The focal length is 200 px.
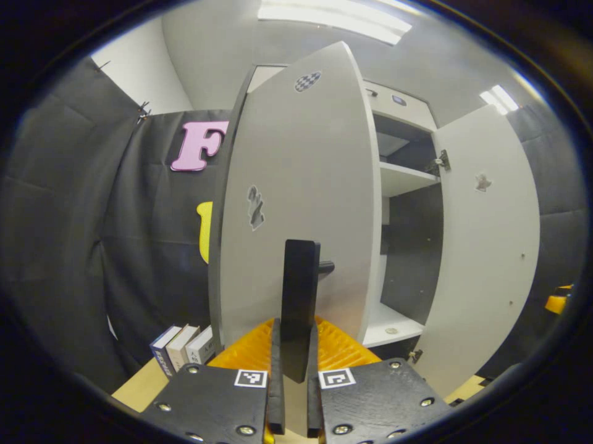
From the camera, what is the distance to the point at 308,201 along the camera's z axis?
0.155m

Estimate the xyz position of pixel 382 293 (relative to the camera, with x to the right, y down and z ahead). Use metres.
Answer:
(0.193, 0.180, 0.386)

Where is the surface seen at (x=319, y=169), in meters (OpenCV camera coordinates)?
(0.019, -0.048, 0.154)

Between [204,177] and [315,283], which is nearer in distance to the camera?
[315,283]

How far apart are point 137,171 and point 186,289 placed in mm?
431

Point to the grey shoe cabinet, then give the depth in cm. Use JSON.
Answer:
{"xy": [399, 179], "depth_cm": 27.1}

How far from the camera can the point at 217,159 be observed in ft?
1.600

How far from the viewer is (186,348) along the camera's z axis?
0.696ft

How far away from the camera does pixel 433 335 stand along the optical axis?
0.204 m

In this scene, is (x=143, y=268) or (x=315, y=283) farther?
(x=143, y=268)

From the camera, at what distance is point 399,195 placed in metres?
0.360

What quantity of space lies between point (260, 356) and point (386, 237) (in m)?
0.380

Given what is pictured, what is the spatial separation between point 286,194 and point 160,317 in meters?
0.600

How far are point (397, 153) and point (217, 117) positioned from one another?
1.730 ft

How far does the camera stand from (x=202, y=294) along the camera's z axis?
45.8 cm

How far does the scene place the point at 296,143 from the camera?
0.170m

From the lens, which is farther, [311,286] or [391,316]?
[391,316]

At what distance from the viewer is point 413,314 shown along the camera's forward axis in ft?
0.902
